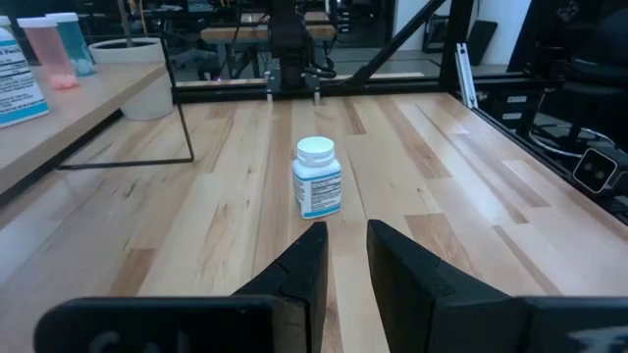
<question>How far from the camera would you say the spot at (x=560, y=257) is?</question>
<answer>Approximately 12.0 inches.</answer>
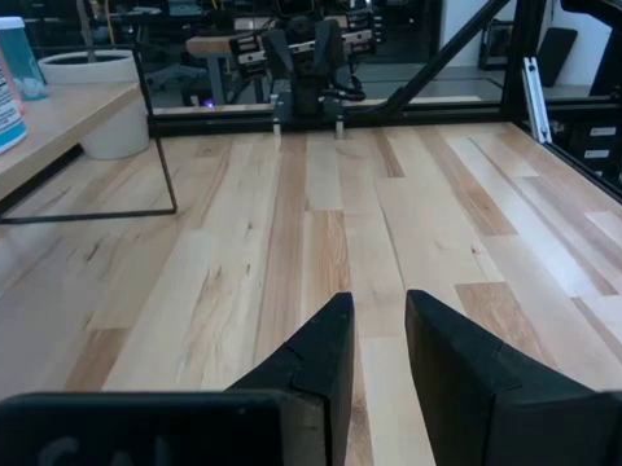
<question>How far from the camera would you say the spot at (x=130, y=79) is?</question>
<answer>Approximately 17.6 inches.</answer>
